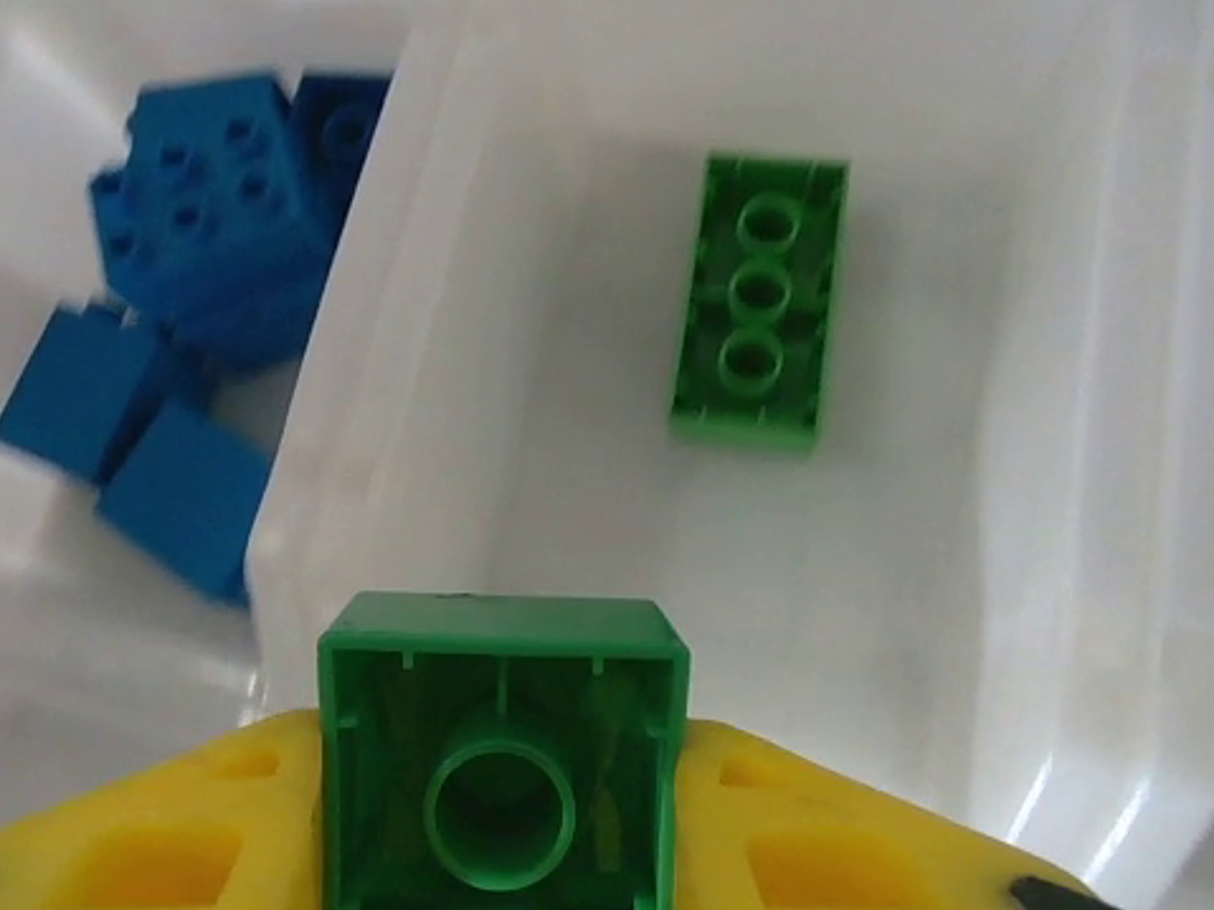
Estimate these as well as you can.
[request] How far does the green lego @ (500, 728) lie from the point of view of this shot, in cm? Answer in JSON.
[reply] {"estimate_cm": 8.4}
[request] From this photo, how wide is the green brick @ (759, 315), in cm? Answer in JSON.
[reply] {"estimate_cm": 3.0}
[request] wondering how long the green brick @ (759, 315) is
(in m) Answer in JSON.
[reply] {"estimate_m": 0.064}
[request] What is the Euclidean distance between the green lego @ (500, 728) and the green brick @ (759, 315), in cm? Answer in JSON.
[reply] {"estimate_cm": 14.6}
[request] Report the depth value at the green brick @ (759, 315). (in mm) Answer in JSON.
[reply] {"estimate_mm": 212}
